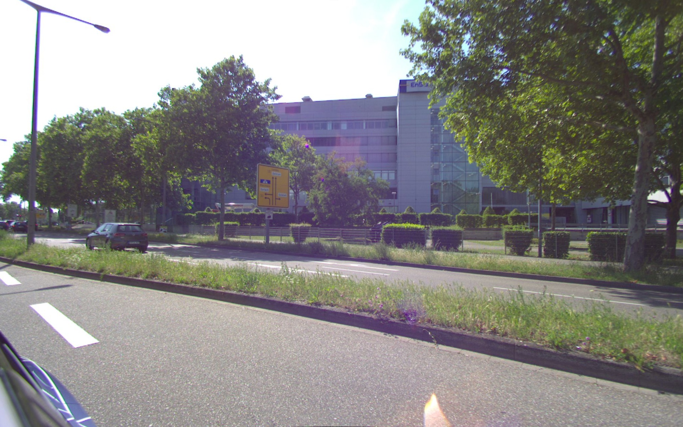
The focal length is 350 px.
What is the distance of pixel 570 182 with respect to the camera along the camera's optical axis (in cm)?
1869

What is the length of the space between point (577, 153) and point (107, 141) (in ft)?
122

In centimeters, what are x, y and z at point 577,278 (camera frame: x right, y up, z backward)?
(705, -187, -1035)

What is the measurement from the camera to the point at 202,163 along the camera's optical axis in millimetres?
23186

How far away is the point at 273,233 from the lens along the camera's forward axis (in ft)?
151

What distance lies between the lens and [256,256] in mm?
18330

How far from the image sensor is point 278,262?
1447 cm

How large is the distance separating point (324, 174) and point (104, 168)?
21364mm

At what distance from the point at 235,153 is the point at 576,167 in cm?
2098

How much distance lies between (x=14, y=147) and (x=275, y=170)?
68.9 meters

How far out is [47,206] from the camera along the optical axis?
66.9 meters

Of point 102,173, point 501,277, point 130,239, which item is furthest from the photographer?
point 102,173

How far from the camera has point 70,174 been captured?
46.1m

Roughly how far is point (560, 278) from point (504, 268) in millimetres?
1772

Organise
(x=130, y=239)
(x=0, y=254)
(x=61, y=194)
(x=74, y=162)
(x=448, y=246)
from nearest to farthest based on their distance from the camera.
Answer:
(x=0, y=254), (x=130, y=239), (x=448, y=246), (x=74, y=162), (x=61, y=194)

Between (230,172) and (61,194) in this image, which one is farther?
(61,194)

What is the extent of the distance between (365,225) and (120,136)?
2870 centimetres

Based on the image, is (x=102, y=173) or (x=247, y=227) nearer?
(x=102, y=173)

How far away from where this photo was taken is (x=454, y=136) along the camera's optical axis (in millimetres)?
15933

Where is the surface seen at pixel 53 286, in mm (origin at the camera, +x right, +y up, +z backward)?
(-6337, -1624, -7955)

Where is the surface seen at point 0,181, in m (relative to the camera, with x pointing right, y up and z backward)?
(-61.88, 5.49, -65.48)

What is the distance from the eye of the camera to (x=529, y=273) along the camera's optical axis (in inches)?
440
